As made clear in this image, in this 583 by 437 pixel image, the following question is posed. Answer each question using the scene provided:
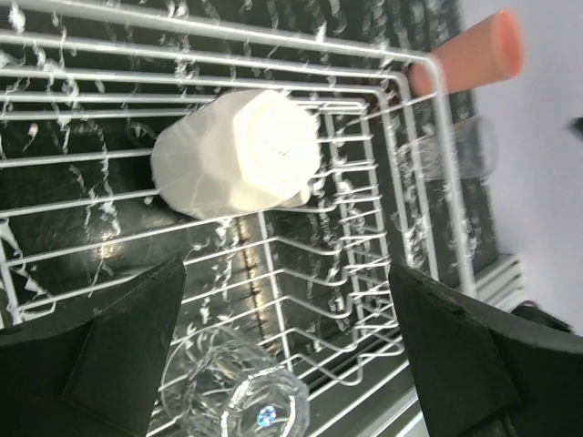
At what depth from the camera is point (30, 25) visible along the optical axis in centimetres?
24.7

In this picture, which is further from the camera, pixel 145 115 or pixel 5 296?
pixel 145 115

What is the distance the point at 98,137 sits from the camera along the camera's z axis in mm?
270

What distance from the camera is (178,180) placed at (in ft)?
0.783

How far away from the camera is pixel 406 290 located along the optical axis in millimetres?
130

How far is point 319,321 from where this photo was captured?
39.7 cm

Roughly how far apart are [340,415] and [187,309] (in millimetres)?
159

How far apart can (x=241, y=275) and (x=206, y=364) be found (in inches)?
4.06

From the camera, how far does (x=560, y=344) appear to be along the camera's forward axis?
0.065 m

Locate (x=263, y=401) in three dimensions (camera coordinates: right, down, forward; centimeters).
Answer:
(-1.8, 11.4, 22.4)

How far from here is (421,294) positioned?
0.116m

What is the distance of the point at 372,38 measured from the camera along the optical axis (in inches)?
19.03

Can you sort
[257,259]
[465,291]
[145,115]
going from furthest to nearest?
[465,291] > [257,259] > [145,115]

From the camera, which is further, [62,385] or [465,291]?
[465,291]

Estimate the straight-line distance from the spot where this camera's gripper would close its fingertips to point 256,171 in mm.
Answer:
68

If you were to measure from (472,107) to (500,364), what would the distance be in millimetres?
697

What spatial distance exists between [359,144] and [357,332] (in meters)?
0.234

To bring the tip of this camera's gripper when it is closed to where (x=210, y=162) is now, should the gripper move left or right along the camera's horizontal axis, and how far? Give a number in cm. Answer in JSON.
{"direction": "left", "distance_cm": 4.4}

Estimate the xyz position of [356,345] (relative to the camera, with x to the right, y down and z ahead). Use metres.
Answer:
(0.075, 0.146, 0.419)

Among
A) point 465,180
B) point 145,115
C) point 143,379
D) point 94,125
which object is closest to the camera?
point 143,379

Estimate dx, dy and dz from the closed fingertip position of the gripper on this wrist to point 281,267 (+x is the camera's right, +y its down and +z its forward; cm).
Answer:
(-0.9, 2.8, 22.0)

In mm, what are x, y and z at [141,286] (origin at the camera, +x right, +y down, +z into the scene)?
(-46, 20, 108)

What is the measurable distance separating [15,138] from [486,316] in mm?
291

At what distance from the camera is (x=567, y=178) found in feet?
2.123

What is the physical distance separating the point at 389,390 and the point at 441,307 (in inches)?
16.36

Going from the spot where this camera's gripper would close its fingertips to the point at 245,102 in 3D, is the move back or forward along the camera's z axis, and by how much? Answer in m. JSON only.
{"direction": "forward", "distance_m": 0.048}

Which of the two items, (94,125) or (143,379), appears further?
(94,125)
